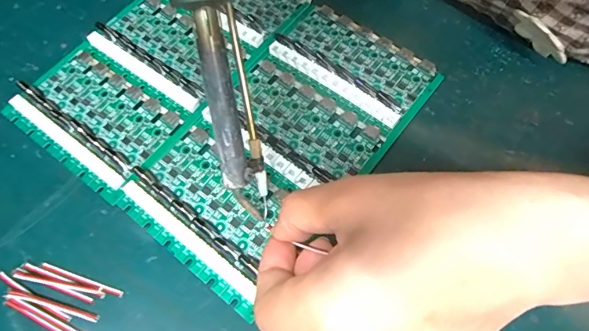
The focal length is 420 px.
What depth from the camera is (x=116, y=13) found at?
297 mm

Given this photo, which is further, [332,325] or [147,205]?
[147,205]

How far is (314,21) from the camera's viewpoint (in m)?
0.289

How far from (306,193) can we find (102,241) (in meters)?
0.121

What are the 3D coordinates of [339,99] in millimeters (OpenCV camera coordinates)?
(28, -41, 258)

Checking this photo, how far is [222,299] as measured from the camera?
0.212 m

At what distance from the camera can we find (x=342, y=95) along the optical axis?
0.843ft

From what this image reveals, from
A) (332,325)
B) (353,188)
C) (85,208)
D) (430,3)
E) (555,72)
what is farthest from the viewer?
(430,3)

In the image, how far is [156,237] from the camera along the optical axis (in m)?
0.226

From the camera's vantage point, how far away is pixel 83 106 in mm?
262

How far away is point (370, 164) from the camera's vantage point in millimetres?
241

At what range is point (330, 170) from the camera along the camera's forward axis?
23.9 centimetres

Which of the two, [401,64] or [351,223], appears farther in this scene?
[401,64]

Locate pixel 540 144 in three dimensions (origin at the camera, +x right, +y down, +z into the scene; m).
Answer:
(0.143, -0.012, 0.243)

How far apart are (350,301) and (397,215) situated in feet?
0.114

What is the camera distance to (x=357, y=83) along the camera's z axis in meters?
0.259

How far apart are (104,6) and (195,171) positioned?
6.18 inches

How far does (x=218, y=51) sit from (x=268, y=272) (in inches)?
4.06

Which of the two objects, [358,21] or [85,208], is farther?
[358,21]

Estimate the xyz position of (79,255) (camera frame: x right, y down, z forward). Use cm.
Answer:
(-11.6, 4.9, 22.7)

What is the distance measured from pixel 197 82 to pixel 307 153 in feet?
0.287

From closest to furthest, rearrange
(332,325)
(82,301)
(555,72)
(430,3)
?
(332,325) < (82,301) < (555,72) < (430,3)

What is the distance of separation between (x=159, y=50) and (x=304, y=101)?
106 mm
